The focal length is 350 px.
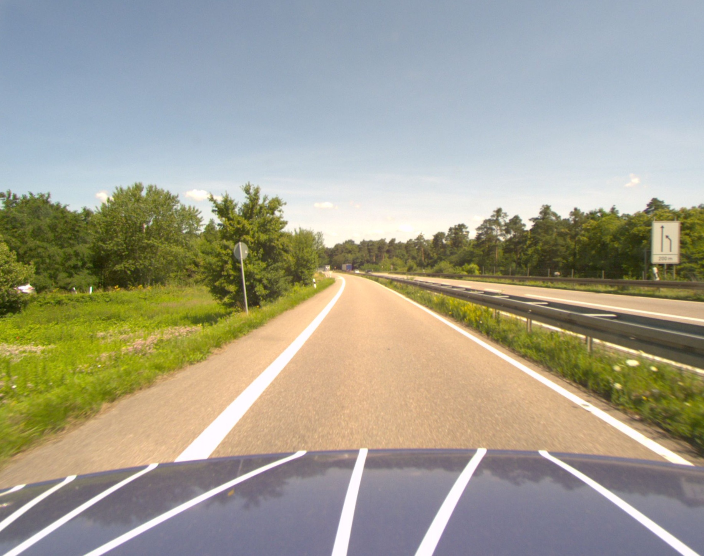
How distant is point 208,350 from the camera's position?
737cm

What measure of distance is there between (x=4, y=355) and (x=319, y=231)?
27.7 metres

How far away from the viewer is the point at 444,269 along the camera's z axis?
2121 inches

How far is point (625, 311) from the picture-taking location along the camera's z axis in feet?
37.9

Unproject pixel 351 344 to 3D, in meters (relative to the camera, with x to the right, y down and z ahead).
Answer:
(-0.01, 1.52, 8.03)

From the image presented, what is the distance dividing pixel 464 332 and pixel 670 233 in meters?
14.6

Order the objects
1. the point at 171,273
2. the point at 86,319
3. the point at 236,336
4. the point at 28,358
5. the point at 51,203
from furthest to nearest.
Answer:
the point at 171,273, the point at 51,203, the point at 86,319, the point at 28,358, the point at 236,336

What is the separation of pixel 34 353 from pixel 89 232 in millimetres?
42801

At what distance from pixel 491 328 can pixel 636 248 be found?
256ft

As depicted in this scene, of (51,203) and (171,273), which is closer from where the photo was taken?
(51,203)

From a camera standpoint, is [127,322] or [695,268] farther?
[695,268]

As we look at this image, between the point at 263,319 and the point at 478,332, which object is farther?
the point at 263,319

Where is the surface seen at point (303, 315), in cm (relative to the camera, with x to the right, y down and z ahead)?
(-186, 147, 1374)

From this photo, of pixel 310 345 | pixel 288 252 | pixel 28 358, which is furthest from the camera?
pixel 288 252

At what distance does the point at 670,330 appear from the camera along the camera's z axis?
820 cm

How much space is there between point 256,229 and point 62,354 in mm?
9351

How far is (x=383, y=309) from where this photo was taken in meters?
14.5

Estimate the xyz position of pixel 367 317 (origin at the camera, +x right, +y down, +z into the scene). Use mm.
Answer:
(563, 1404, 12439)

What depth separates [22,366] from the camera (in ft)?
38.0

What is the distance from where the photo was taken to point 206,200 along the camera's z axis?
17.2 m

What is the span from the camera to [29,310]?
25.6 m

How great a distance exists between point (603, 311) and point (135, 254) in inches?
2118

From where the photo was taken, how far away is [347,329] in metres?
10.1
